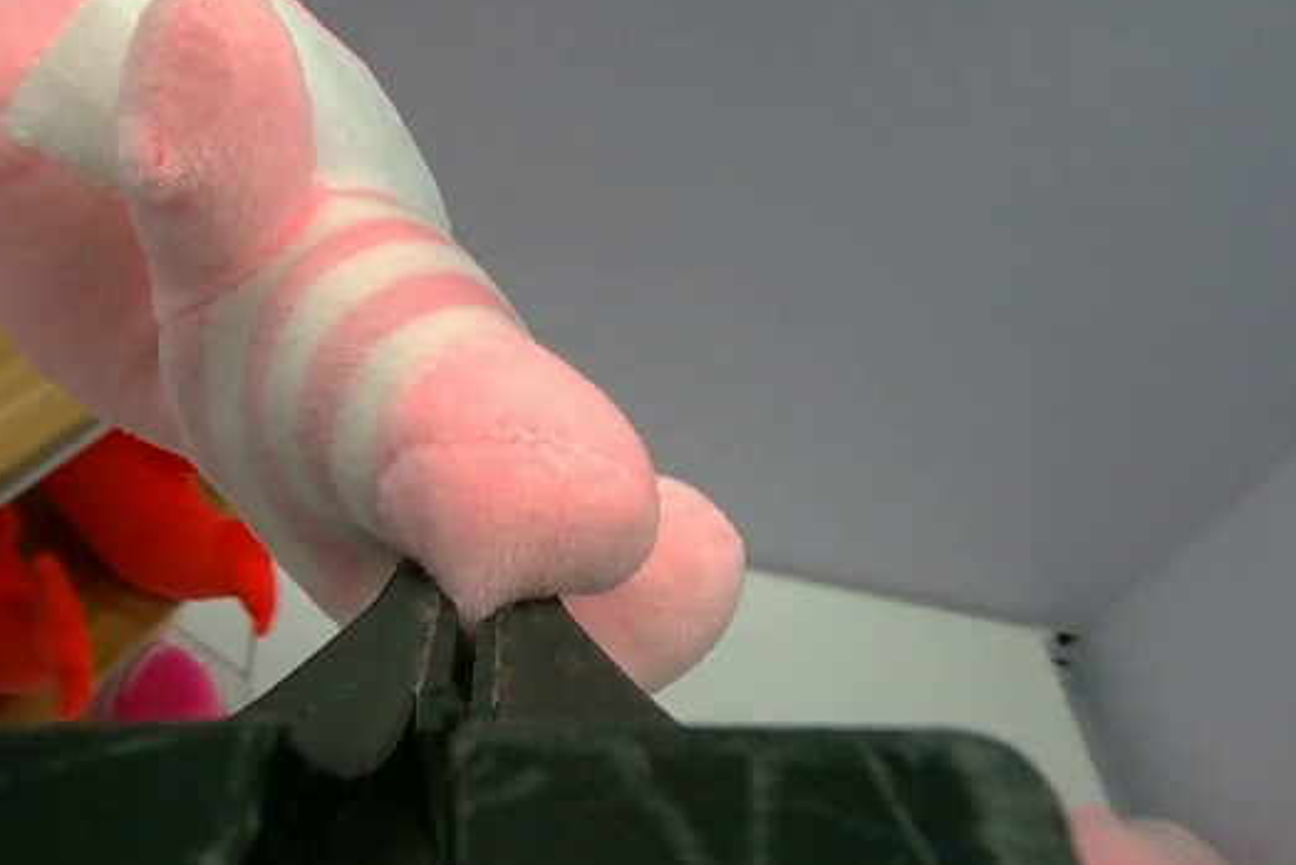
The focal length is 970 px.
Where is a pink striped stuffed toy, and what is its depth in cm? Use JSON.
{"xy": [182, 194], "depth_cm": 12.9}
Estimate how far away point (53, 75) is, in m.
0.141
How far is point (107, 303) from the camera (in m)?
0.158
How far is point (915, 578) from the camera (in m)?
0.968
